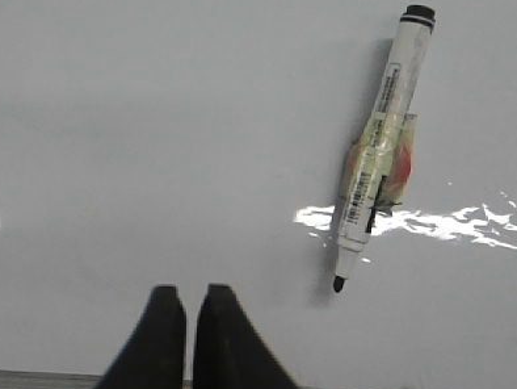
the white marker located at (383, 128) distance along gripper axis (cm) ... 18
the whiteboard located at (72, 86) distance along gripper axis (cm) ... 23
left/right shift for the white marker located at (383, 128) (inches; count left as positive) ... -4
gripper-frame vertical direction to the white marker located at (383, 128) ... down
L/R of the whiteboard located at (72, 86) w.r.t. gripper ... left
